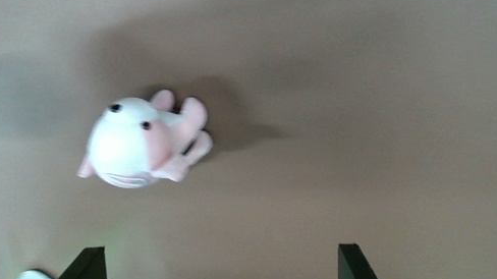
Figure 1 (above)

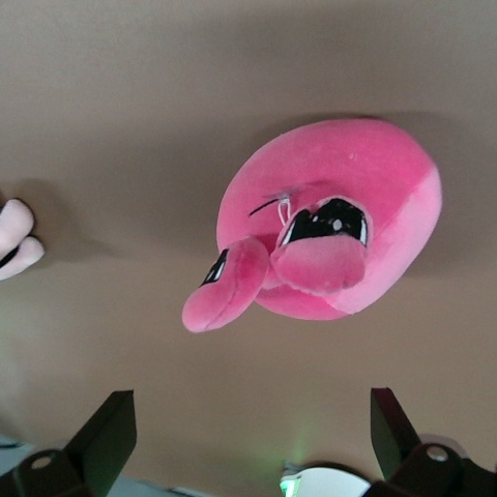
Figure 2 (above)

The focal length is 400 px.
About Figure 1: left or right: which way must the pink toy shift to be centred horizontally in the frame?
Right
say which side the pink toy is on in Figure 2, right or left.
Right
